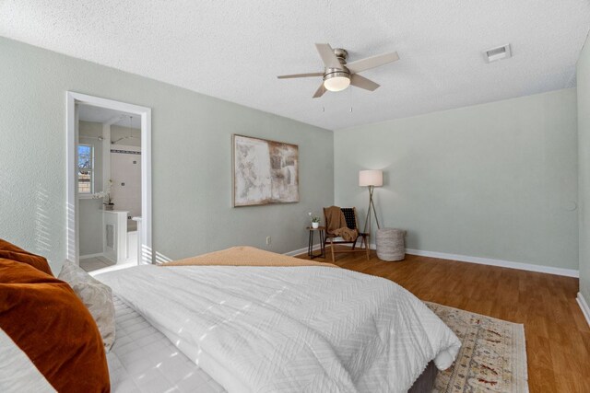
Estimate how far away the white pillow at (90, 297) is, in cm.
116.9
